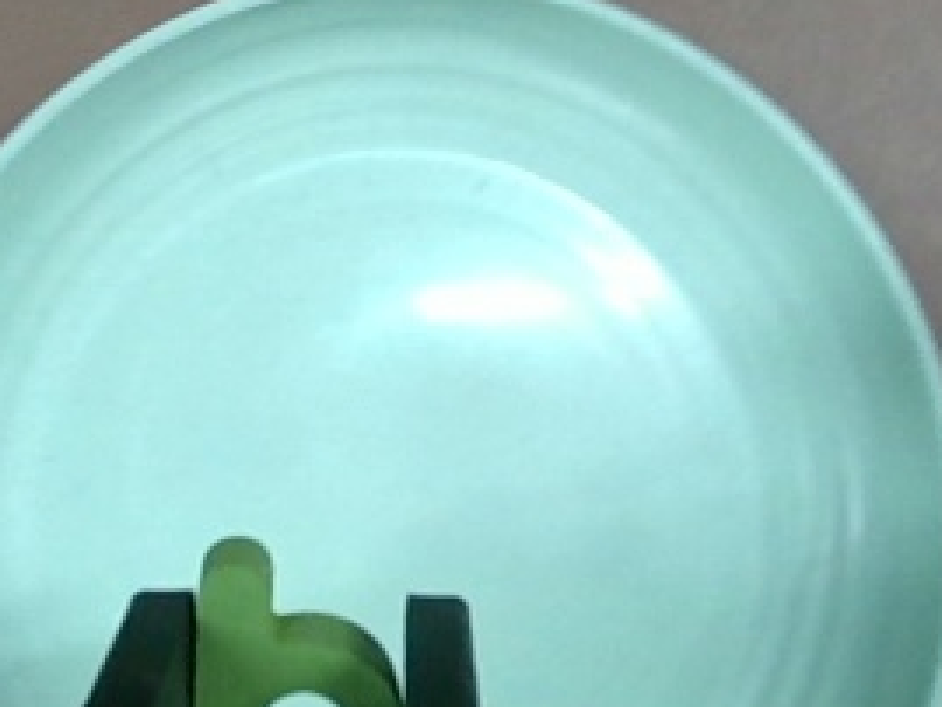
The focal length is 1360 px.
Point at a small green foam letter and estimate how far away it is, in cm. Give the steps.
Pixel: (288, 694)
Opposite edges: (196, 683), (395, 686)
Span in pixels = sqrt((395 - 196)^2 + (686 - 683)^2) = 199 px
Actual span: about 2.1 cm
Depth = focal length * actual span / span in pixels = 1360 * 2.1 / 199 = 14.4 cm
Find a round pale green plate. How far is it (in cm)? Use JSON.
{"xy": [656, 393], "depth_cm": 26.1}
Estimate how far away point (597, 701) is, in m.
0.252
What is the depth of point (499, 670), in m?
0.251
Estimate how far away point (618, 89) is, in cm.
25.6
